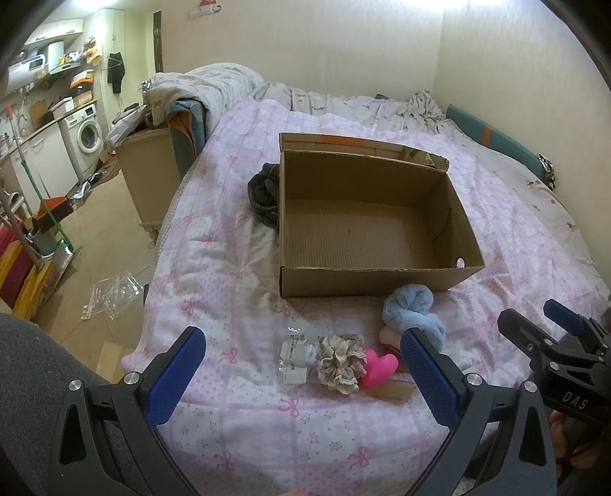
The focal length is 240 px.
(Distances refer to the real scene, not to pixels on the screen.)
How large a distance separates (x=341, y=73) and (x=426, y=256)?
1.620 m

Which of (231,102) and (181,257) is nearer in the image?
(181,257)

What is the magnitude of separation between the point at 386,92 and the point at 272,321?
1.863m

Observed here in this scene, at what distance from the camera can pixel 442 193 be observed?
0.346 meters

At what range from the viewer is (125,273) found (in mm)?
896

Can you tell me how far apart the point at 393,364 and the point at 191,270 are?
0.954 feet

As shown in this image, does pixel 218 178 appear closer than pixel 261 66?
Yes

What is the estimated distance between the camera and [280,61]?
1.191m

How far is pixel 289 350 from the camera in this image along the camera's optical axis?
0.800 feet

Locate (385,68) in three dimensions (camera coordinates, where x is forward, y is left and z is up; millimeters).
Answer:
(1225, -611, 1417)

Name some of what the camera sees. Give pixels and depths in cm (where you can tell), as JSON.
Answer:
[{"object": "empty open cardboard box", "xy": [374, 228], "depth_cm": 38.2}, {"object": "dark garment", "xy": [264, 194], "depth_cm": 40.7}, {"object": "washing machine", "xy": [86, 137]}, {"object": "pink heart-shaped soft toy", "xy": [377, 368], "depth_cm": 21.0}, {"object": "small clear packet", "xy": [296, 361]}, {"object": "floor", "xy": [95, 232]}]

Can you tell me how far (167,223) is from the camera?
0.404 metres

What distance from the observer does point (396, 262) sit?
352 mm

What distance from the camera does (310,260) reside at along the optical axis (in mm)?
342

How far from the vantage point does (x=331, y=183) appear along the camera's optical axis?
14.28 inches

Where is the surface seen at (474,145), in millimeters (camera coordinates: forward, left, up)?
(952, -978, 652)

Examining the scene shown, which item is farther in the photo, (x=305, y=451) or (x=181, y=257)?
(x=181, y=257)

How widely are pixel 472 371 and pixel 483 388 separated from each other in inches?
10.07
